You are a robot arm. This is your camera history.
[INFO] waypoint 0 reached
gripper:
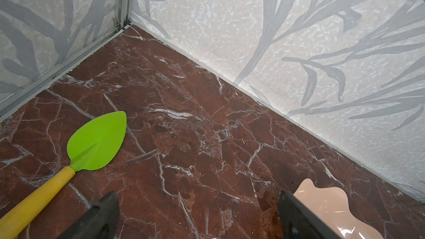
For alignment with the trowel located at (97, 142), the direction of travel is left.
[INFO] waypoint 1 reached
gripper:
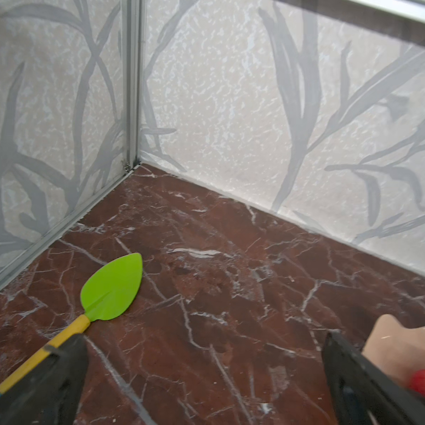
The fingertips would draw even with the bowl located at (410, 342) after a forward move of 0.164 m.
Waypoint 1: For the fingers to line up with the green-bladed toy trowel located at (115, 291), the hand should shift 0.124 m left.
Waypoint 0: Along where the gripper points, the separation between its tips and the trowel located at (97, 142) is 0.166 m.
